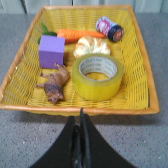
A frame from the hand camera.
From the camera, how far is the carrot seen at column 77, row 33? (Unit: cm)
50.7 cm.

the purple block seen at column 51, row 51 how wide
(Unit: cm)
5.9 cm.

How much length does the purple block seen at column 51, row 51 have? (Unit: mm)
83 mm.

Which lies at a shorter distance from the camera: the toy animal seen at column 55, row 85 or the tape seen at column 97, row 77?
The toy animal.

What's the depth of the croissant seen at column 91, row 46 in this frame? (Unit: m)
0.456 m.

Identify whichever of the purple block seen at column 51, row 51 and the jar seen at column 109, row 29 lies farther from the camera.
The jar.

